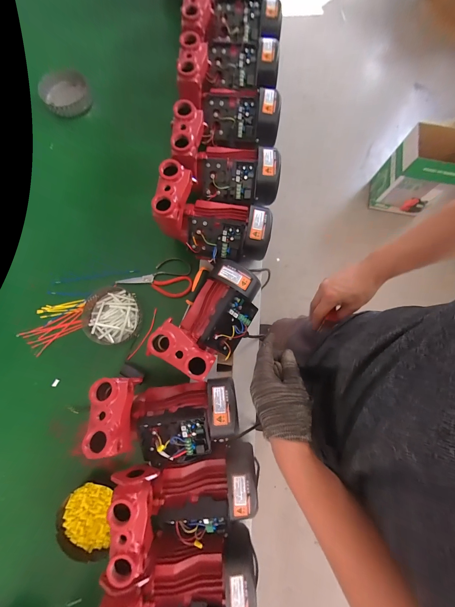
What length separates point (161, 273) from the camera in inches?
24.40

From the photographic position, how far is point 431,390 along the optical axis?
0.20m

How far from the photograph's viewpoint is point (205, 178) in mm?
558

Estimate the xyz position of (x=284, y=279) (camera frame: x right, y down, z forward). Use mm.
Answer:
(330, -137, 1383)

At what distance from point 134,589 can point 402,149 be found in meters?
1.67

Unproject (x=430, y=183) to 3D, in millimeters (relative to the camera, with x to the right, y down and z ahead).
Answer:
(974, -573, 1144)

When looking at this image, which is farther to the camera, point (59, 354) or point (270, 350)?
point (59, 354)

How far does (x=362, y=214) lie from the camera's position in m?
1.39

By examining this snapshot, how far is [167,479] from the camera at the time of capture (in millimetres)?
448

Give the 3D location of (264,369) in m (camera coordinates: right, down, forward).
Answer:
(0.054, 0.096, 0.346)

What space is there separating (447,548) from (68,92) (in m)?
1.12

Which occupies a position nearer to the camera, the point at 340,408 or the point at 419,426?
the point at 419,426

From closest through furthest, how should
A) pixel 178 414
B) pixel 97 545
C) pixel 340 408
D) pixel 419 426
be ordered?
pixel 419 426
pixel 340 408
pixel 178 414
pixel 97 545

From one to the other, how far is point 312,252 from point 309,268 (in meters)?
0.09

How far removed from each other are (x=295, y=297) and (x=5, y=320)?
1241 mm

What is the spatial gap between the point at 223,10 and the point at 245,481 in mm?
1102

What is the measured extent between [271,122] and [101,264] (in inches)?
25.69

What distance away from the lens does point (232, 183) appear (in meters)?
0.56

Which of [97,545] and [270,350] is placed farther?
[97,545]

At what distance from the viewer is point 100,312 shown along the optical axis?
58.9 centimetres

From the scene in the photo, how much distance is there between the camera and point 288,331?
73.6 cm

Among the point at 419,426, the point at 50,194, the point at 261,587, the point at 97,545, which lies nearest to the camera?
the point at 419,426

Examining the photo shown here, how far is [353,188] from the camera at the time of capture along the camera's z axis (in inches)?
60.09
